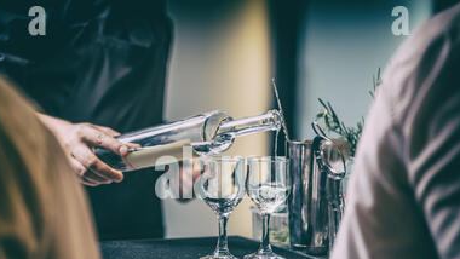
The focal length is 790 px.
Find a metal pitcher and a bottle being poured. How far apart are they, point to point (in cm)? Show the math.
Metal pitcher: pixel (316, 193), depth ≈ 118.2 cm
Bottle being poured: pixel (188, 138), depth ≈ 113.1 cm
Gap in the image plane ≈ 20.6 cm
Depth gap = 118.2 − 113.1 = 5.1 cm
Distance = √(gap in the image plane² + depth gap²) = √(20.6² + 5.1²) = 21.2 cm
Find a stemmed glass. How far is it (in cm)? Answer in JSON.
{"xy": [266, 200], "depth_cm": 110.3}
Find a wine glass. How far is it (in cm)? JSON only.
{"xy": [222, 200], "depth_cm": 108.9}
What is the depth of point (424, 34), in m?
0.781
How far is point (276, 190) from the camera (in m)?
1.099
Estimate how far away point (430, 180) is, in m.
0.774
